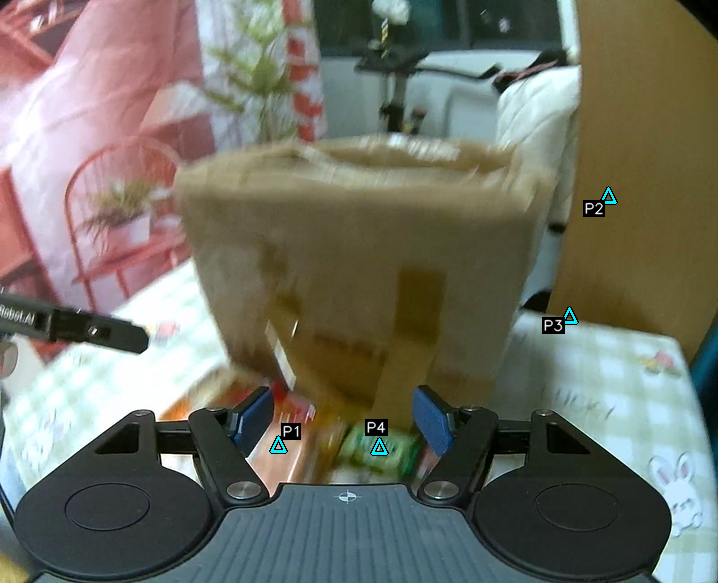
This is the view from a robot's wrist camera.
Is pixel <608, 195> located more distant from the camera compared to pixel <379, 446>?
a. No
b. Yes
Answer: b
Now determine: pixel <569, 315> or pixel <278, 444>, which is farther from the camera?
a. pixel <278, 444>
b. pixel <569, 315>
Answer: b
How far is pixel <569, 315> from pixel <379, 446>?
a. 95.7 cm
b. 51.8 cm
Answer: b
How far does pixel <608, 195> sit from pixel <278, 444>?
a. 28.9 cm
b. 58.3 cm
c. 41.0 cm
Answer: b
